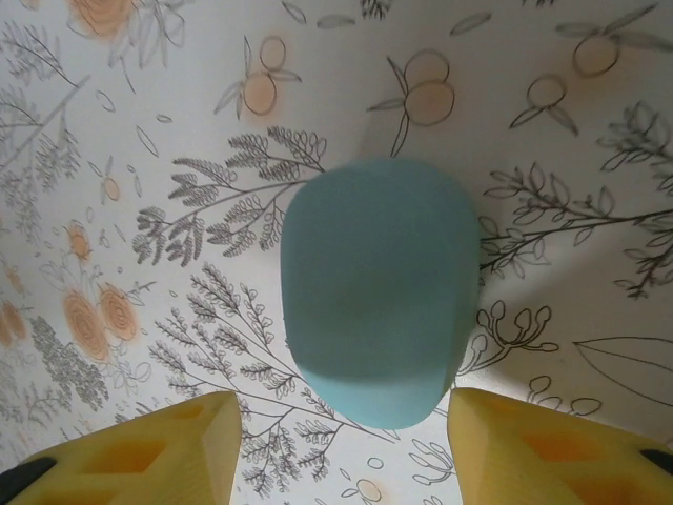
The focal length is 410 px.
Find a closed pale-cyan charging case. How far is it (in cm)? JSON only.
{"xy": [379, 284], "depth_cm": 7.9}
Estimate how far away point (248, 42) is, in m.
0.107
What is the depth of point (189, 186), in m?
0.138
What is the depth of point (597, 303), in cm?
8.2
